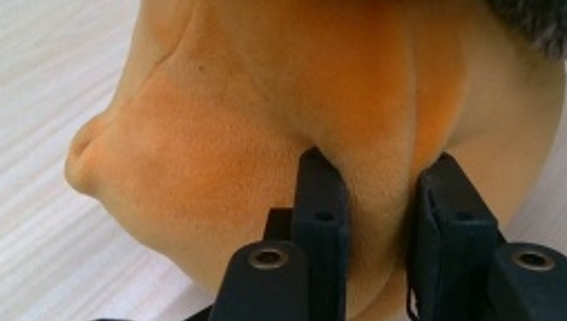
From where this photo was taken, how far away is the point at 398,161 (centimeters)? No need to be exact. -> 9
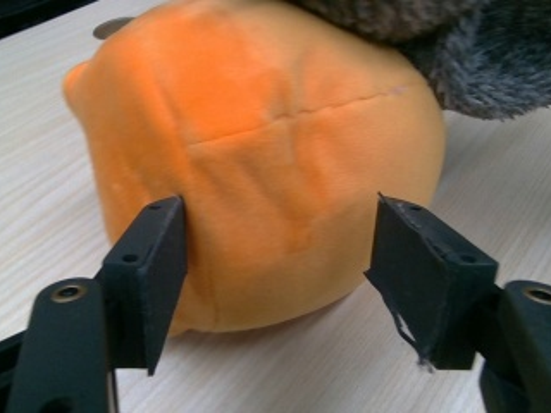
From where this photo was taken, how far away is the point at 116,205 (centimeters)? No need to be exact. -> 13
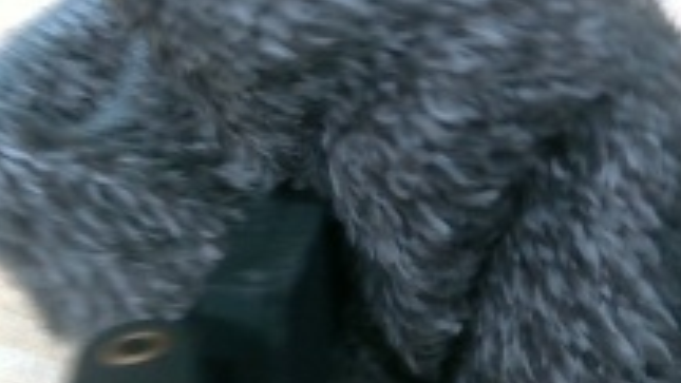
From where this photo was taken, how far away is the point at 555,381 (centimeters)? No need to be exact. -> 8
